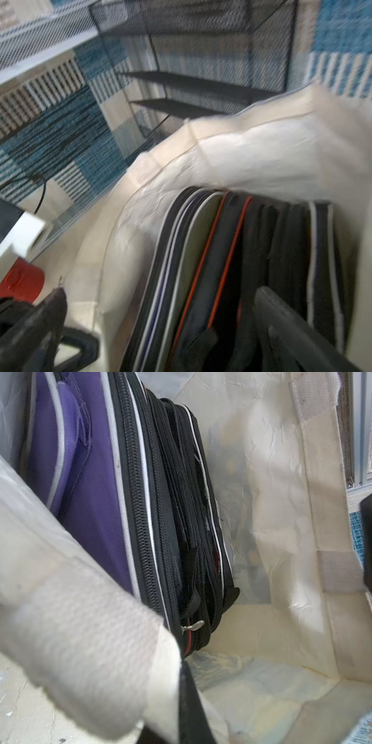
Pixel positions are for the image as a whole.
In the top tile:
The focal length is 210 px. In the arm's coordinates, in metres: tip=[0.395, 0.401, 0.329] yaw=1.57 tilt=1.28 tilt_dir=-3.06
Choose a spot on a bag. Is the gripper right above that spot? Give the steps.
Bag: at (205, 258)
Where the gripper would land: (199, 358)
Gap right in the picture ~ 0.017 m
Gap up in the picture ~ 0.083 m
Picture right, in the arm's axes = (cos(yaw), sin(yaw)) = (cos(1.57), sin(1.57)) = (0.001, 1.000)
Picture up, in the arm's axes = (-sin(yaw), cos(yaw)) = (-1.000, 0.001)
Move = gap right * picture right + gap up * picture up = 0.017 * (0.001, 1.000) + 0.083 * (-1.000, 0.001) = (-0.083, 0.017) m
Goal = tip + move = (0.395, 0.401) + (-0.083, 0.017) = (0.312, 0.418) m
Length of the move = sqrt((-0.083)**2 + 0.017**2) = 0.085 m
Lined up (within 0.02 m)? 0.085 >= 0.02, so no
